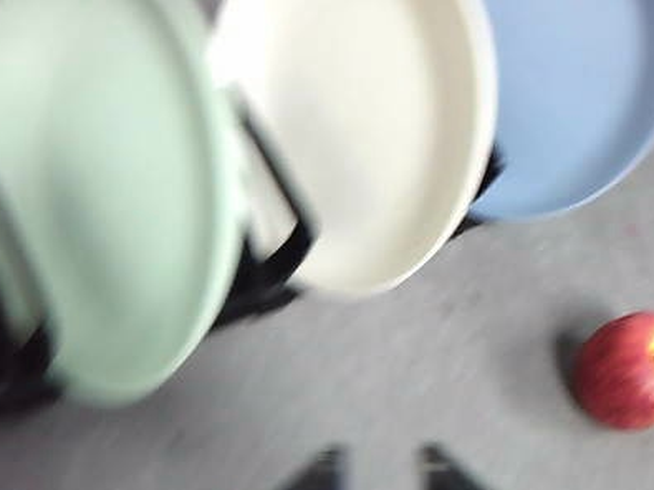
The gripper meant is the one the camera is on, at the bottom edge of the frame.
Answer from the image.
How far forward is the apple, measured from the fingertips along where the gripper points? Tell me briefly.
About 30 centimetres.
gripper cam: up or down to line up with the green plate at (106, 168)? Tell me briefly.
Up, toward the green plate.
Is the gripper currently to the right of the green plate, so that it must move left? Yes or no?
yes
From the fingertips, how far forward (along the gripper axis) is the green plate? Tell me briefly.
Still 24 centimetres.
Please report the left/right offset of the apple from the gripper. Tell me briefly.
Looks like 16 centimetres to the right.
